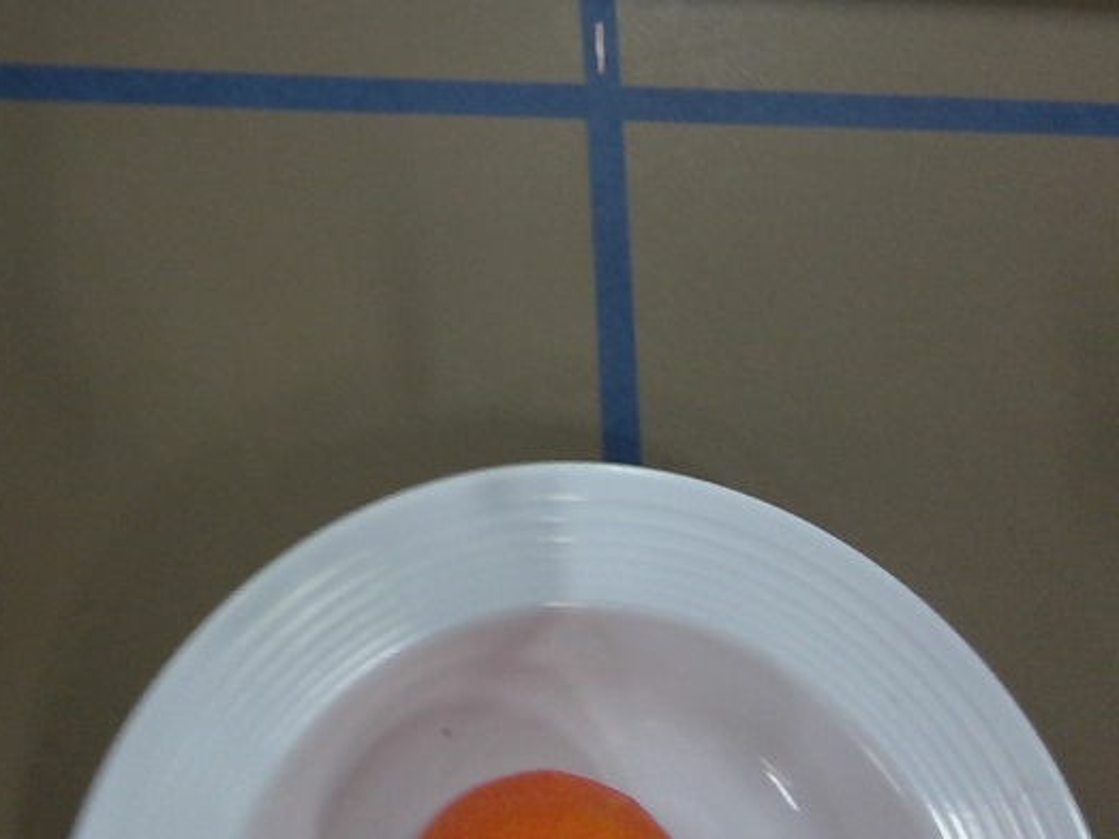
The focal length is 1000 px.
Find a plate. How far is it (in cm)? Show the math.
Location: (640, 630)
Edges: (581, 465), (581, 771)
Size in pixels = 771 - 465 = 306 px
True size: about 6.9 cm
Depth = focal length * true size / size in pixels = 1000 * 6.9 / 306 = 22.5 cm
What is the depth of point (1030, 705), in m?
0.239
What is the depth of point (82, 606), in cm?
23.1
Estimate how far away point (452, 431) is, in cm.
24.6
